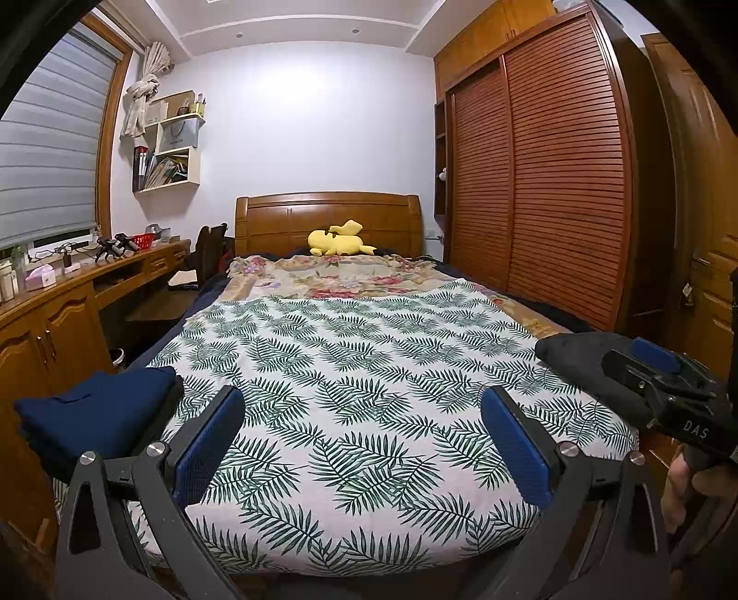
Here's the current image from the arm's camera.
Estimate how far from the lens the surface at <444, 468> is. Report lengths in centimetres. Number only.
37.4
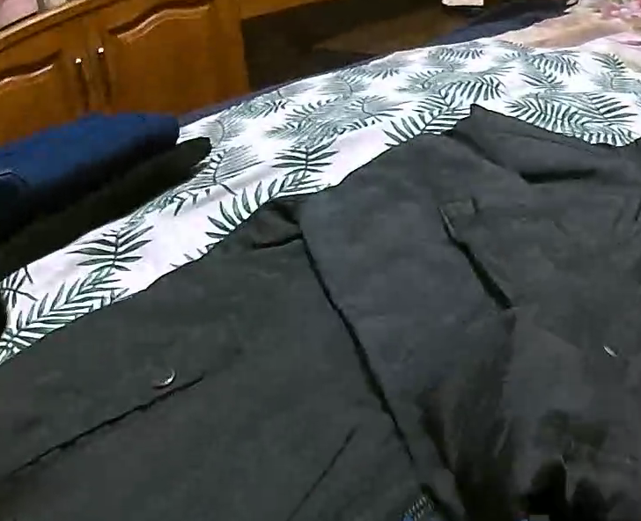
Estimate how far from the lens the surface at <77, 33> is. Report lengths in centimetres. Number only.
93.5
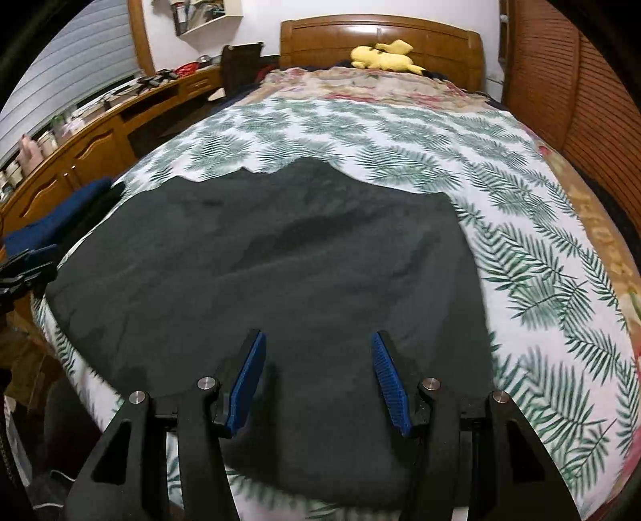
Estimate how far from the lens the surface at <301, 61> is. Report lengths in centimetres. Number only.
143.0
